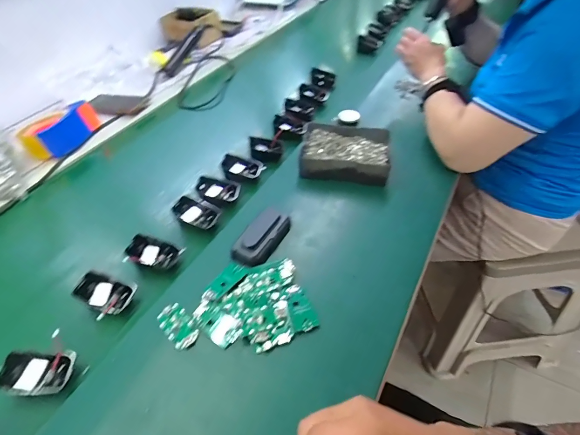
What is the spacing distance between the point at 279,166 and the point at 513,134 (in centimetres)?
40.0

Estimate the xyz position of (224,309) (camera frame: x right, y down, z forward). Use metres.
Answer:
(-0.084, 0.118, 0.453)

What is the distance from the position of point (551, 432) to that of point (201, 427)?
0.34m

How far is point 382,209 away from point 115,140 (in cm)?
62.5

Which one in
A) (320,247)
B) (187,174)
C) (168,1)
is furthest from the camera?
(168,1)

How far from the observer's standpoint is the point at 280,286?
464mm

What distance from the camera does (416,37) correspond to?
73.4 centimetres

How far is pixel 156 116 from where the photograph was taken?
0.86 m

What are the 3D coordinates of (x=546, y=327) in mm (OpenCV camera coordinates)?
(865, 371, 1182)

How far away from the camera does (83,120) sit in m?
0.75

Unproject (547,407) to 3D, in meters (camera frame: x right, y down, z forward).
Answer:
(0.763, 0.565, 1.041)

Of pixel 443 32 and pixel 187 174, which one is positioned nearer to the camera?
pixel 443 32

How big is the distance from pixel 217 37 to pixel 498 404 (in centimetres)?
142.3

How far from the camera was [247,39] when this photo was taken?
1221mm

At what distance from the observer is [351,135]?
2.197ft

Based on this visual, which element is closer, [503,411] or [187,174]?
[187,174]

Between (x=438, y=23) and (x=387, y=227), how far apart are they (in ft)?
1.69

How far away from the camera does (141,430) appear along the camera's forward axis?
357mm

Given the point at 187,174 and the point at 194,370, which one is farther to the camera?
the point at 187,174

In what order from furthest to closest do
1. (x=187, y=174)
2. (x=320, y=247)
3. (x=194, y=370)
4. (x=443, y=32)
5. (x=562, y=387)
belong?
(x=562, y=387), (x=187, y=174), (x=443, y=32), (x=320, y=247), (x=194, y=370)

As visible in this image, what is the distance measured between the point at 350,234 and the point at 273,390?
255 millimetres

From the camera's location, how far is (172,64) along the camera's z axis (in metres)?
0.98

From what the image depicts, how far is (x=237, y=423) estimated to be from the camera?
379mm
